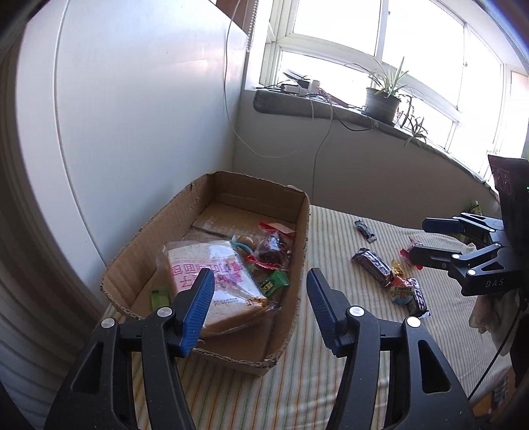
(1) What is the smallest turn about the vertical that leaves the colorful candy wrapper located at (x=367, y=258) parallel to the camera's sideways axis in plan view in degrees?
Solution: around 53°
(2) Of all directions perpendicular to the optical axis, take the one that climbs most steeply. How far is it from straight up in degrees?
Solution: around 36°
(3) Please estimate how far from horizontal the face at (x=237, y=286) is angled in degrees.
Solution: around 16°
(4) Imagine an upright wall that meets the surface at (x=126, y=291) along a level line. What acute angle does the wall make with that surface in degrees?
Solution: around 6°
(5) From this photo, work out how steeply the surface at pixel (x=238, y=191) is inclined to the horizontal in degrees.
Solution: around 87°
